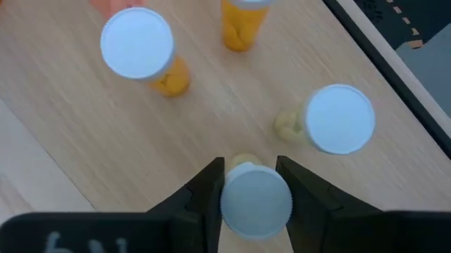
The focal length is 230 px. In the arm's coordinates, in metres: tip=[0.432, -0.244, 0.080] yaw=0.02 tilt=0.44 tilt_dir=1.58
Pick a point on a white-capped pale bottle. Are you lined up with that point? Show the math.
White-capped pale bottle: pixel (255, 199)
Where the gripper would land: (251, 166)
Offset right in the picture ≈ -0.001 m
Offset up in the picture ≈ -0.009 m
Picture right, in the arm's axes = (cos(yaw), sin(yaw)) = (cos(0.02), sin(0.02)) = (1.000, 0.020)
Picture up, in the arm's axes = (-sin(yaw), cos(yaw)) = (-0.020, 1.000)
Move = offset right × picture right + offset up × picture up = -0.001 × (1.000, 0.020) + (-0.009) × (-0.020, 1.000) = (-0.001, -0.009) m
Target = tip + move = (0.432, -0.244) + (-0.001, -0.009) = (0.431, -0.253) m
Distance to move = √((-0.001)² + (-0.009)²) = 0.009 m
Lined up (within 0.02 m)? 0.009 < 0.02, so yes
